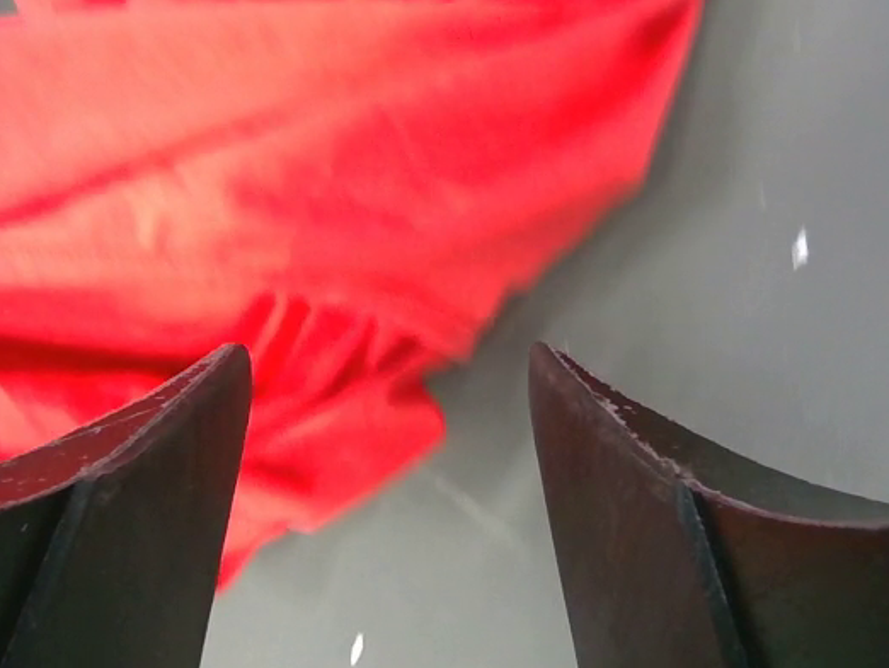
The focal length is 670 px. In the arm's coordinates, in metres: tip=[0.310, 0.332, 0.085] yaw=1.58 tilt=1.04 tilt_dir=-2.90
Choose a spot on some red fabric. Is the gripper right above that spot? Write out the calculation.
Red fabric: at (355, 84)
Where the gripper would land: (429, 357)
Error right in the image ≈ -0.008 m
Error up in the image ≈ 0.065 m
Image right, in the arm's axes = (cos(yaw), sin(yaw)) = (cos(1.58), sin(1.58)) = (-0.009, 1.000)
Image up, in the arm's axes = (-sin(yaw), cos(yaw)) = (-1.000, -0.009)
Move = error right × image right + error up × image up = -0.008 × (-0.009, 1.000) + 0.065 × (-1.000, -0.009) = (-0.065, -0.009) m
Goal = tip + move = (0.310, 0.332) + (-0.065, -0.009) = (0.245, 0.323) m
Distance to move = √((-0.065)² + (-0.009)²) = 0.066 m
Lined up (within 0.02 m)? 0.066 ≥ 0.02, so no
